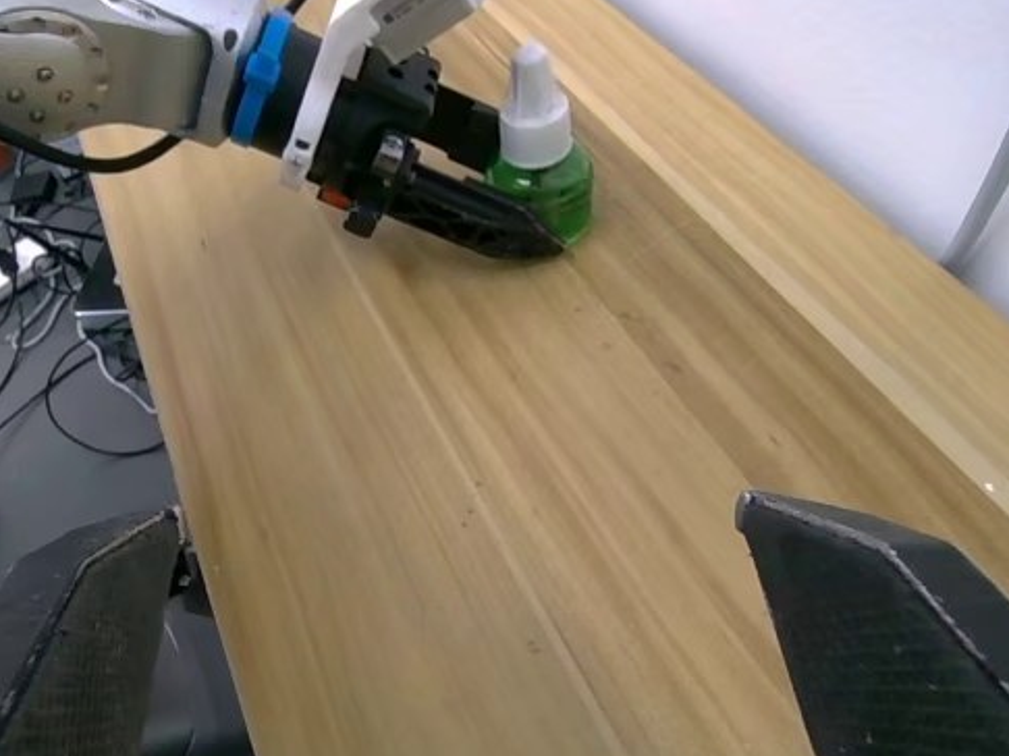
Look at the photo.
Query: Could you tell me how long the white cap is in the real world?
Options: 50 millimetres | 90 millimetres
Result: 50 millimetres
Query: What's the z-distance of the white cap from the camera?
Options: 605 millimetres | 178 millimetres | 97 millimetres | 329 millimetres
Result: 329 millimetres
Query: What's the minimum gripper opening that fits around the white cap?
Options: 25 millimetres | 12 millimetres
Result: 25 millimetres
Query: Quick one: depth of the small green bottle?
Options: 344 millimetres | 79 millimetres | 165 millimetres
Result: 344 millimetres
